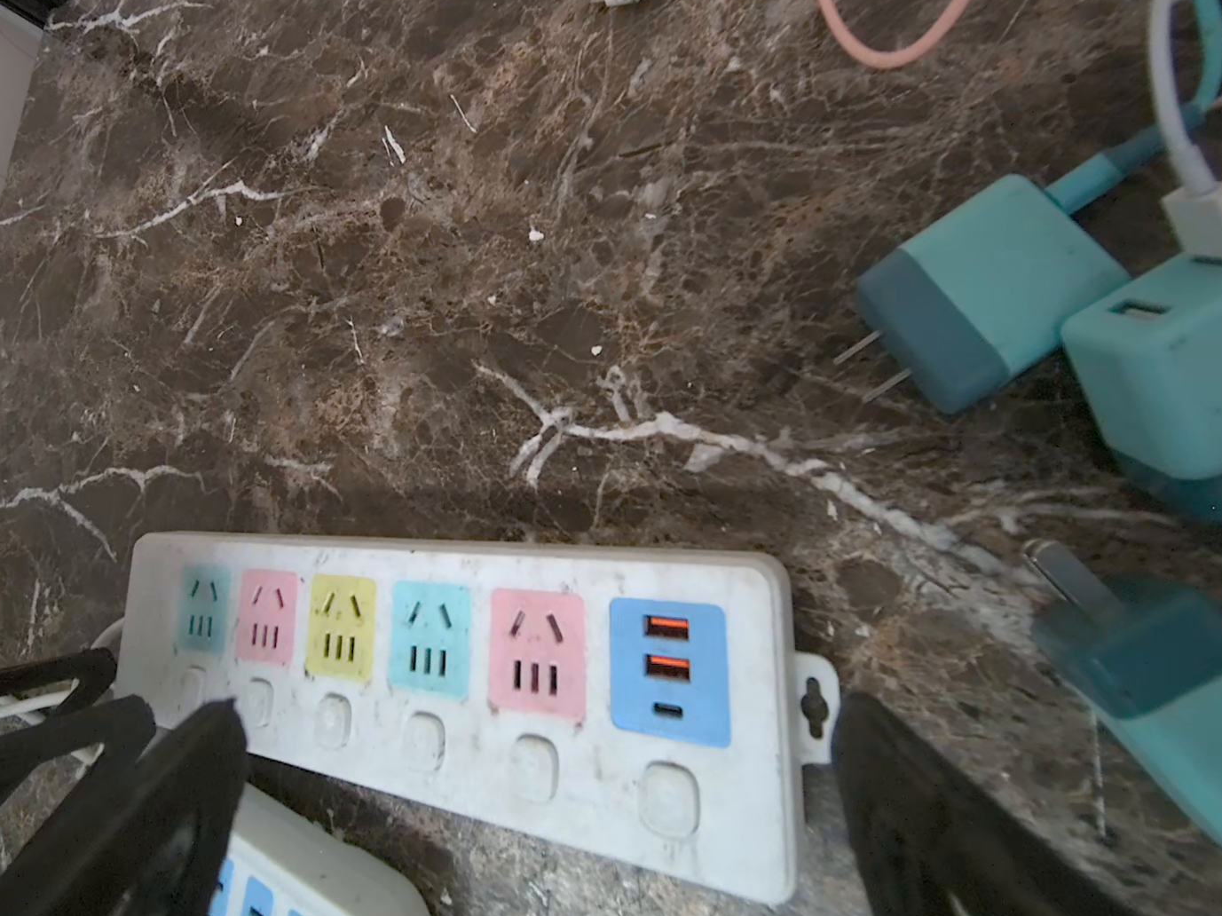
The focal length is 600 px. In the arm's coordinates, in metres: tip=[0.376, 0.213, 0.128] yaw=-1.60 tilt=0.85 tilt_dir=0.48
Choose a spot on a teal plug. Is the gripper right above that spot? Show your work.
Teal plug: pixel (1146, 647)
Where the gripper would land: (681, 648)
Gap right in the picture ~ 0.096 m
Gap up in the picture ~ 0.007 m
Picture right, in the arm's axes = (cos(yaw), sin(yaw)) = (cos(-1.60), sin(-1.60)) = (-0.029, -1.000)
Picture up, in the arm's axes = (-sin(yaw), cos(yaw)) = (1.000, -0.029)
Move = gap right * picture right + gap up * picture up = 0.096 * (-0.029, -1.000) + 0.007 * (1.000, -0.029) = (0.004, -0.096) m
New position = tip + move = (0.376, 0.213) + (0.004, -0.096) = (0.380, 0.117) m
Length of the move = sqrt(0.004**2 + (-0.096)**2) = 0.096 m
Lined up (within 0.02 m)? 0.096 >= 0.02, so no
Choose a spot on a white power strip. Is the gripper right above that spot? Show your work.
White power strip: pixel (566, 691)
Where the gripper would land: (681, 648)
Gap right in the picture ~ -0.036 m
Gap up in the picture ~ -0.014 m
Picture right, in the arm's axes = (cos(yaw), sin(yaw)) = (cos(-1.60), sin(-1.60)) = (-0.029, -1.000)
Picture up, in the arm's axes = (-sin(yaw), cos(yaw)) = (1.000, -0.029)
Move = gap right * picture right + gap up * picture up = -0.036 * (-0.029, -1.000) + (-0.014) * (1.000, -0.029) = (-0.013, 0.036) m
New position = tip + move = (0.376, 0.213) + (-0.013, 0.036) = (0.363, 0.249) m
Length of the move = sqrt((-0.013)**2 + 0.036**2) = 0.038 m
Lined up (within 0.02 m)? 0.038 >= 0.02, so no
